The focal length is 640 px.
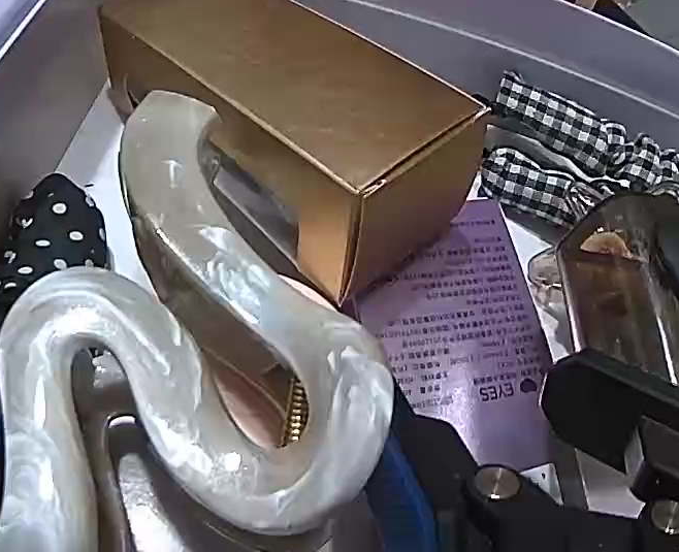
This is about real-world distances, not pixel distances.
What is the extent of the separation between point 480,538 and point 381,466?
0.022m

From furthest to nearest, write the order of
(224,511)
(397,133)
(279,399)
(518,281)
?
(518,281)
(397,133)
(279,399)
(224,511)

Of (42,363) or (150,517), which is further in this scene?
(150,517)

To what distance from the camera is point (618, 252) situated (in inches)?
6.27

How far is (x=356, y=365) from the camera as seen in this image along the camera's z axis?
3.58 inches

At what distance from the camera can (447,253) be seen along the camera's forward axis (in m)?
0.163

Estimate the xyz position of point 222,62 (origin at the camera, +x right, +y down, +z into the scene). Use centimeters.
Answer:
(-2.6, -4.9, 13.7)

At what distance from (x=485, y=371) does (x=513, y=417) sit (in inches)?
0.51

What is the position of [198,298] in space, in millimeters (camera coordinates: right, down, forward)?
(-23, 4, 104)

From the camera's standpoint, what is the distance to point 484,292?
16.0 centimetres

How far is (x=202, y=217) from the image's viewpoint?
10.6cm

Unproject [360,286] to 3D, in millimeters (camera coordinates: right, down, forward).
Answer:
(5, 2, 139)

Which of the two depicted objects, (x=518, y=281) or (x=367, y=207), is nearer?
(x=367, y=207)

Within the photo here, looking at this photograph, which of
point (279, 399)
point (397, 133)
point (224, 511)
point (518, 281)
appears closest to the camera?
point (224, 511)

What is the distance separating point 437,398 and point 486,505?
60 mm

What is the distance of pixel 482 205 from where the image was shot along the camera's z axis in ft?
0.574

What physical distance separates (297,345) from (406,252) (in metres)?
0.059

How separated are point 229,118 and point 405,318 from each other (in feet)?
0.201

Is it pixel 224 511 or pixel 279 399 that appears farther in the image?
pixel 279 399

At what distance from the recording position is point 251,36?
145 millimetres

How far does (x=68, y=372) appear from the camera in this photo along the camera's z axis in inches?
3.45

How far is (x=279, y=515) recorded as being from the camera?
0.083 metres
